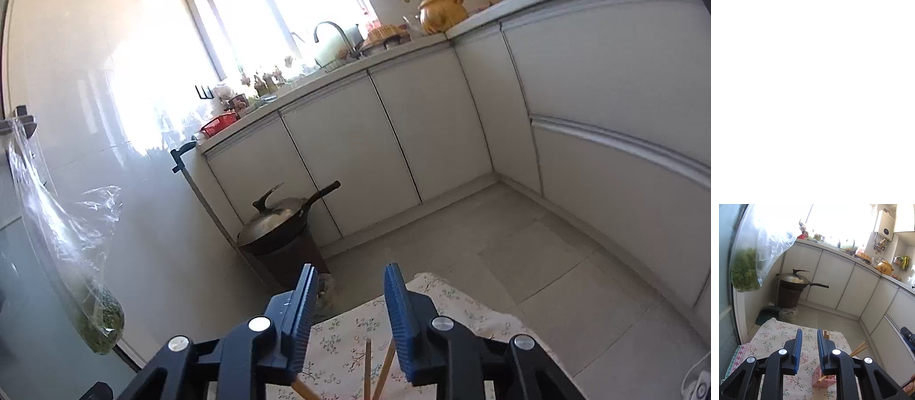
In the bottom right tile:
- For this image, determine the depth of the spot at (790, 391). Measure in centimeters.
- 25.5 centimeters.
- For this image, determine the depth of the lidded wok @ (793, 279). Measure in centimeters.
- 90.4 centimeters.
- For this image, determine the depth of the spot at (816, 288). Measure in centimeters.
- 124.5 centimeters.
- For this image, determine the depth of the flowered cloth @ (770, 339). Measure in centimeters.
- 43.0 centimeters.
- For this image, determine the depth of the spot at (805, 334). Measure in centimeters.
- 53.4 centimeters.
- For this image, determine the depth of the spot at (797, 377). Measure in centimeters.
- 32.2 centimeters.
